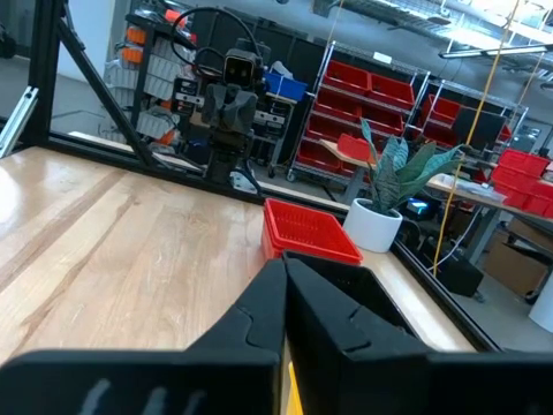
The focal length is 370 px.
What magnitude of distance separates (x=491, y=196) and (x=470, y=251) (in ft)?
2.557

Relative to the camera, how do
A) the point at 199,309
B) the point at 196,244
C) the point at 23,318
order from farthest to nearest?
the point at 196,244, the point at 199,309, the point at 23,318

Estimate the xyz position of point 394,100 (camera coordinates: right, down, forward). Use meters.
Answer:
(1.180, -1.076, 3.880)

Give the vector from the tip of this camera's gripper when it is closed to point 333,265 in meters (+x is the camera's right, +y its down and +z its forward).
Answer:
(0.063, 0.048, 0.327)

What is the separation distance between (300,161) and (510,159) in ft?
6.411

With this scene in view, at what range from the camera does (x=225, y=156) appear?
0.728 m

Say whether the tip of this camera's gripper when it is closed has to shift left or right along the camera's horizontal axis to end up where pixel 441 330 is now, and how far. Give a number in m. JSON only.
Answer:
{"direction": "right", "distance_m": 0.215}

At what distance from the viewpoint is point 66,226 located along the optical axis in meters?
0.439

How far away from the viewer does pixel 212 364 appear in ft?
0.111

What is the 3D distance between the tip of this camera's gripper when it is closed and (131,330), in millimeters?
260

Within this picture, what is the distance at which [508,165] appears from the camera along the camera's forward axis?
2.607m

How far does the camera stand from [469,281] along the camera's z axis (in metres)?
2.804

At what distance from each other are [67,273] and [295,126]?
3.938m

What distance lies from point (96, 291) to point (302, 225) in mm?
326

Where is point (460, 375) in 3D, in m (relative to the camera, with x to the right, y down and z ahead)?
(0.017, 0.016, 0.036)

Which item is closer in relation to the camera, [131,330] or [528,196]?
[131,330]

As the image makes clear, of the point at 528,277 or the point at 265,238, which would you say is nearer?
the point at 265,238

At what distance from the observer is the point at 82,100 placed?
3802 millimetres

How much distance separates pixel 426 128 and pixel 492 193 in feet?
5.504

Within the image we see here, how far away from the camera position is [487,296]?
2955mm

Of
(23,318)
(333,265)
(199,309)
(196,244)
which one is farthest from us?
(196,244)

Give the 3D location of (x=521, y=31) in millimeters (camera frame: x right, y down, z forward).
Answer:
(2655, -1917, 4293)

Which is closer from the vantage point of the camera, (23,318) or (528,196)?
(23,318)

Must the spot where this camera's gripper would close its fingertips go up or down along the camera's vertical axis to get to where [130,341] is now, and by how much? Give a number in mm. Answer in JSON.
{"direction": "down", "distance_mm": 94}

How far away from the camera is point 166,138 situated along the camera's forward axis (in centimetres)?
281.1

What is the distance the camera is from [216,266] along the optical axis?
0.470 meters

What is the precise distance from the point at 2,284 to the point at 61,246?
89 millimetres
